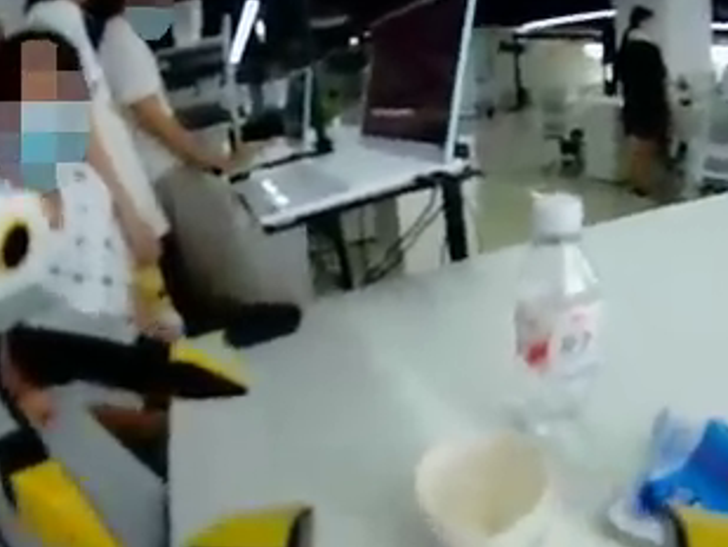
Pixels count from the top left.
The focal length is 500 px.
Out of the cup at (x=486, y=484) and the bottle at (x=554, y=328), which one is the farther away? the bottle
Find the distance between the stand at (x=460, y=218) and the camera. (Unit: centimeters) 80.7 centimeters
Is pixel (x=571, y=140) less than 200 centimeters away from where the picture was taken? no
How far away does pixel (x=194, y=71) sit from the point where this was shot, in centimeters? 464.8 centimeters
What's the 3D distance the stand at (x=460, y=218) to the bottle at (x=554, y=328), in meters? 0.528 meters
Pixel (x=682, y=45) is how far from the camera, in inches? 173.3 inches
